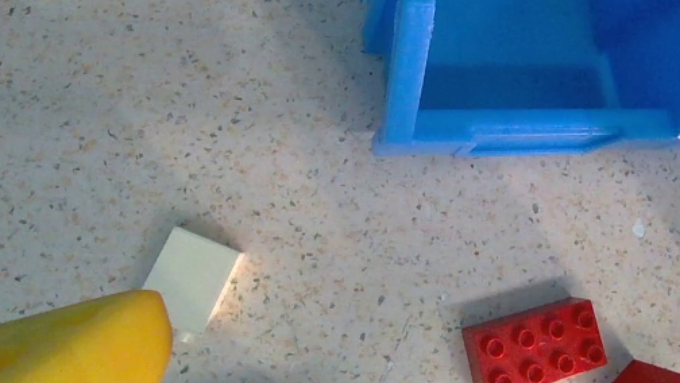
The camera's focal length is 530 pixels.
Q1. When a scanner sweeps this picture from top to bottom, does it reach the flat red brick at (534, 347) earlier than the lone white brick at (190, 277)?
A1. No

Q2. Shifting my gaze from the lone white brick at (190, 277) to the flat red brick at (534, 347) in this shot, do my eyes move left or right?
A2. Right

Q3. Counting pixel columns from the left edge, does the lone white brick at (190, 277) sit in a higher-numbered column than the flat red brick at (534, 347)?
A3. No

